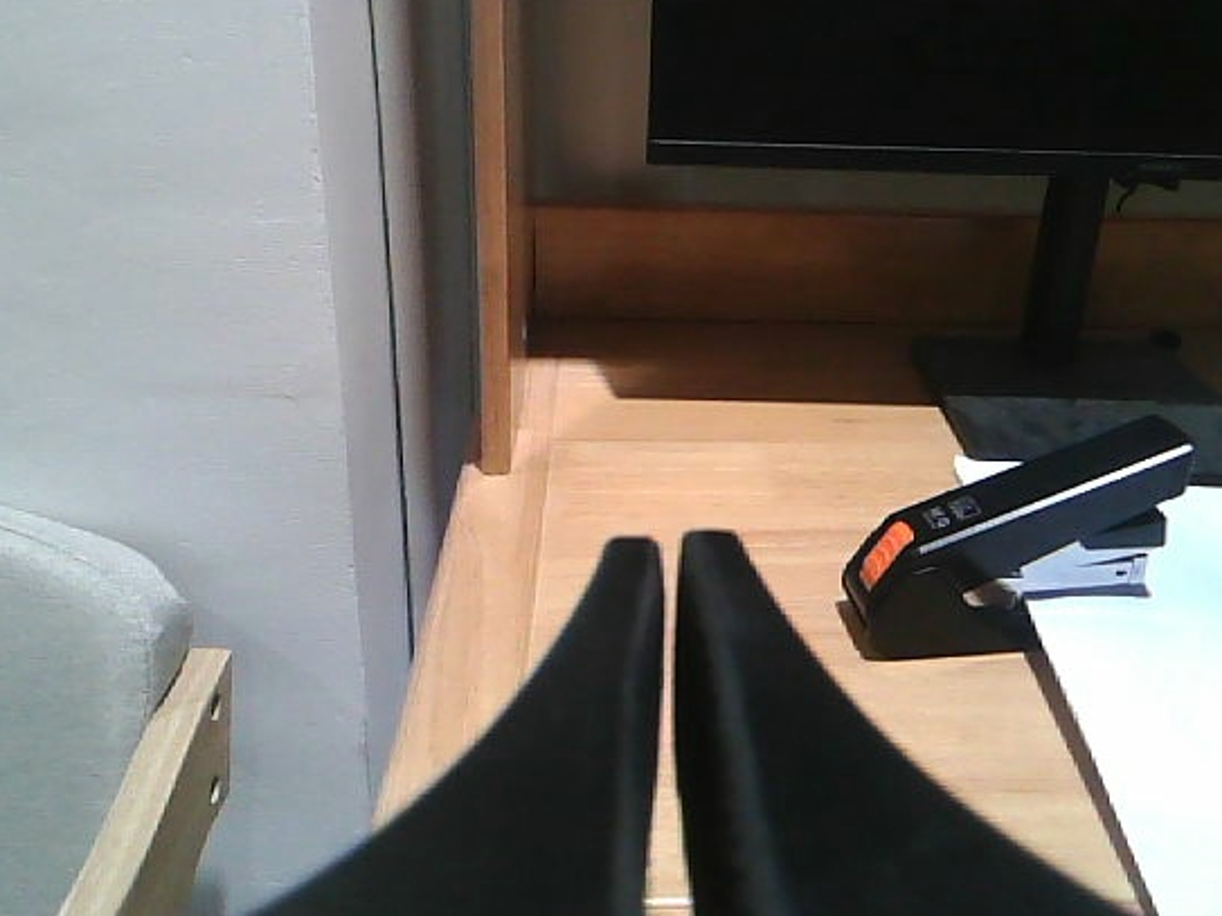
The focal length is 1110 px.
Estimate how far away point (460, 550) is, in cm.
49.7
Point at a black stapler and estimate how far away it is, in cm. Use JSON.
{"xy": [944, 577], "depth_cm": 44.6}
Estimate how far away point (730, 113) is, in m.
0.562
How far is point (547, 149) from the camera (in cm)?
76.3
